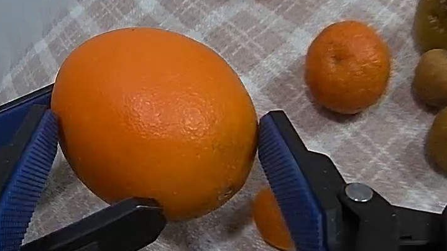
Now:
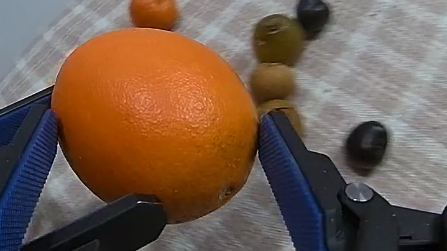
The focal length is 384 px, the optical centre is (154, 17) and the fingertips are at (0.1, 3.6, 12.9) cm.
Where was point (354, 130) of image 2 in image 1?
out of view
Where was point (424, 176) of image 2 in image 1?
out of view
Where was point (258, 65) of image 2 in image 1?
[426, 50]
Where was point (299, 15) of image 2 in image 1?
out of view
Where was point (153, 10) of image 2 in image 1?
out of view
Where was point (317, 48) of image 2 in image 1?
out of view
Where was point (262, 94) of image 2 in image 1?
[442, 93]
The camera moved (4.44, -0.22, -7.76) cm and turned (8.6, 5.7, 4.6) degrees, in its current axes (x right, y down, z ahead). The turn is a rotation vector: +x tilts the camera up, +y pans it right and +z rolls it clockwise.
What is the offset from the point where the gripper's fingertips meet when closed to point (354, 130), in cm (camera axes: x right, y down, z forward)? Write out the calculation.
In image 1: out of view, so can't triangulate
Estimated depth ≈ 16.2 cm
Right of the camera ≈ 9.7 cm
Down from the camera ≈ 5.5 cm
Offset = (right, down, depth) - fingertips = (9.7, 5.5, 16.2) - (0.1, 3.6, 12.9) = (9.6, 1.9, 3.3) cm
Between the fingers? no
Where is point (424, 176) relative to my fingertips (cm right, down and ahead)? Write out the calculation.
In image 1: out of view, so can't triangulate
Estimated depth ≈ 13.9 cm
Right of the camera ≈ 13.1 cm
Down from the camera ≈ 7.7 cm
Offset = (right, down, depth) - fingertips = (13.1, 7.7, 13.9) - (0.1, 3.6, 12.9) = (13.0, 4.1, 1.0) cm
Between the fingers? no
